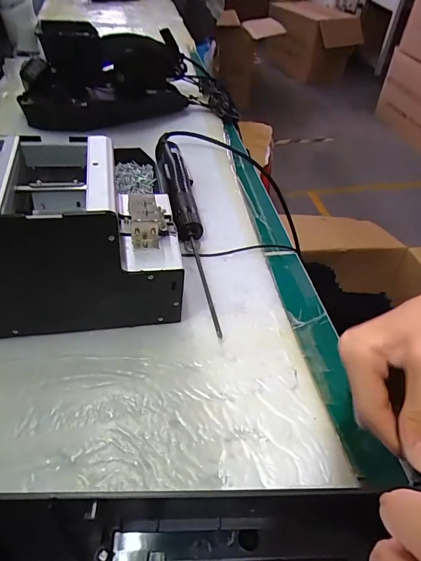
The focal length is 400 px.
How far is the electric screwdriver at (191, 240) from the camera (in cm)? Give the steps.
Edge pixels: (158, 141), (221, 338)
Real span across the line of sight ≈ 26.0 cm
Span in the image = √((221 - 158)² + (338 - 141)²) = 207 px
Depth = focal length × real span / span in the image = 400 × 26.0 / 207 = 50.2 cm
